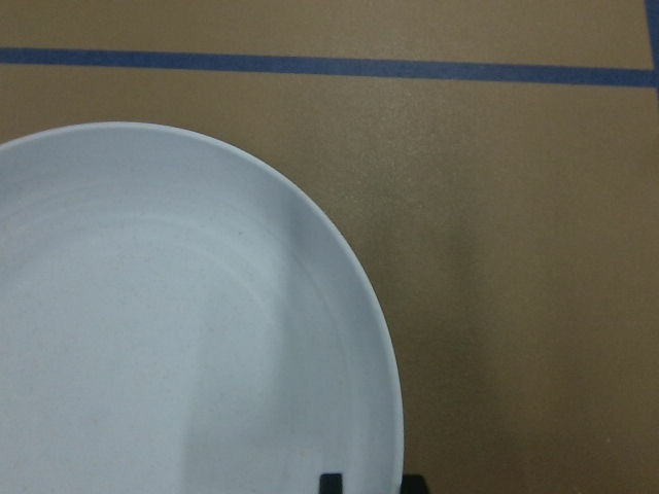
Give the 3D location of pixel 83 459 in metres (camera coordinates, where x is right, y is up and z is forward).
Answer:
(-0.091, -0.079, 0.175)

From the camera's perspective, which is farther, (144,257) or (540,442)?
(144,257)

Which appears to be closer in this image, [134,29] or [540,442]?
[540,442]

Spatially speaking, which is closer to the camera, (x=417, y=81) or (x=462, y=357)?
(x=462, y=357)

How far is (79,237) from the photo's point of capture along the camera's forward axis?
0.20 meters

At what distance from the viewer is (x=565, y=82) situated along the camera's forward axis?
0.22m

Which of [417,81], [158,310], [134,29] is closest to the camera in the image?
[158,310]

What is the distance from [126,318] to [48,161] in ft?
0.23

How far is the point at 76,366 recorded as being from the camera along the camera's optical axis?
186mm

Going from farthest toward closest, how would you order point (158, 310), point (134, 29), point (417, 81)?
1. point (134, 29)
2. point (417, 81)
3. point (158, 310)

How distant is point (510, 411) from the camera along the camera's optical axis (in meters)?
0.18

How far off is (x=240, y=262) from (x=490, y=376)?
10.7cm

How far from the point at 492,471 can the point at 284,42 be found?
8.33 inches

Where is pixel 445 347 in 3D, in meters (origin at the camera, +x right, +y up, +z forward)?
(0.045, -0.040, 0.186)

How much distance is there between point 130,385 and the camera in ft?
0.60

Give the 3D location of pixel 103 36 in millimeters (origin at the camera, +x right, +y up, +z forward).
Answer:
(-118, 109, 247)

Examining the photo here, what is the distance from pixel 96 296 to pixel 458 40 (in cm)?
20.3

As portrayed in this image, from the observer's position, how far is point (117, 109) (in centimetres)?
23.1

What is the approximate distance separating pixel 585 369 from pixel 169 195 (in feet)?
0.59

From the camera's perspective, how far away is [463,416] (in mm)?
177

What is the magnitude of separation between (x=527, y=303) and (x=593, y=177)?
0.07 m

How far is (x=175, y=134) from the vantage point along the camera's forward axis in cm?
18.8

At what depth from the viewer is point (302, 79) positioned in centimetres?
23.1
